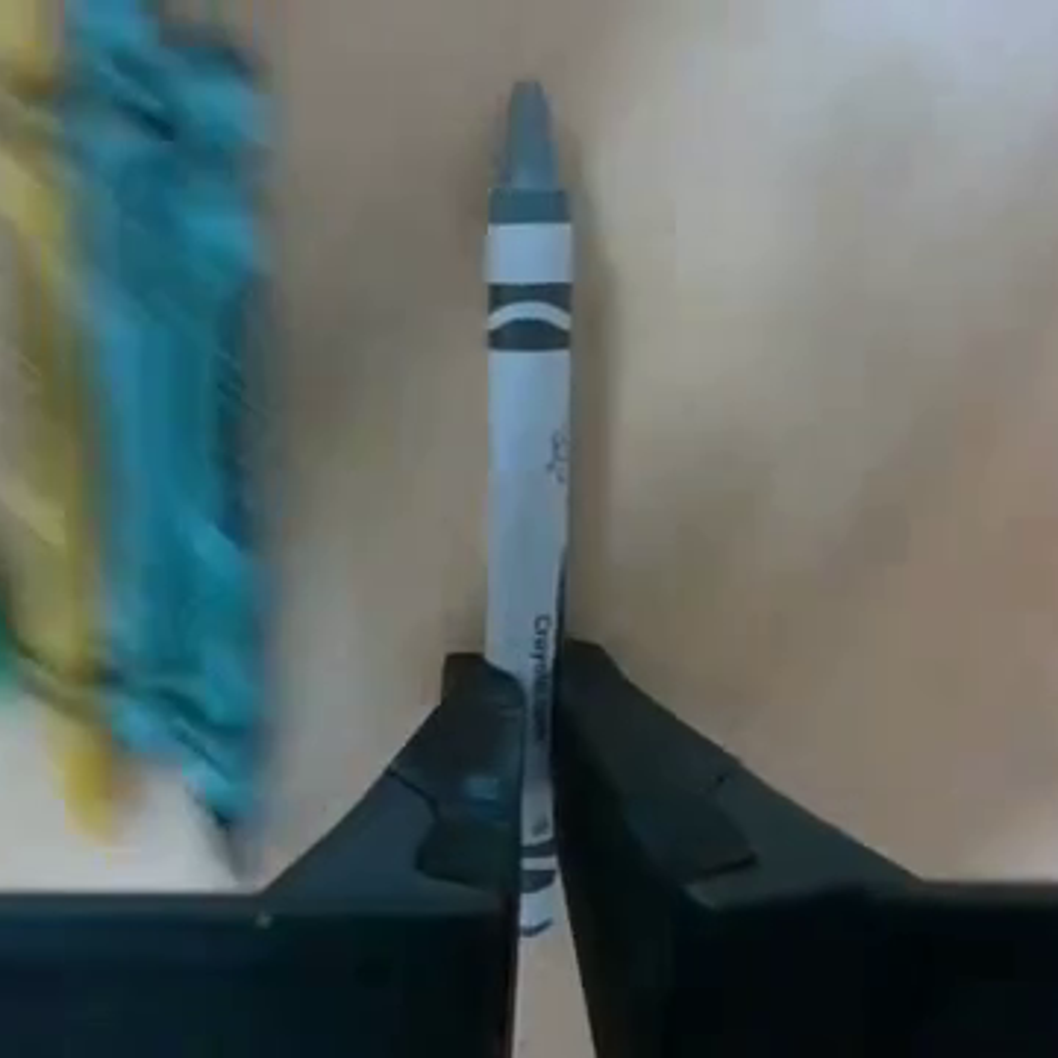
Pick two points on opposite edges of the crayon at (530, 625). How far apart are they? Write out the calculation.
True size ≈ 9.2 cm
Edge pixels: (530, 83), (530, 936)
Size in pixels = 936 - 83 = 853 px
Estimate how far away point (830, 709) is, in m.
0.104
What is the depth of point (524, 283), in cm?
8.8
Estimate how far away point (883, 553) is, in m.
0.099
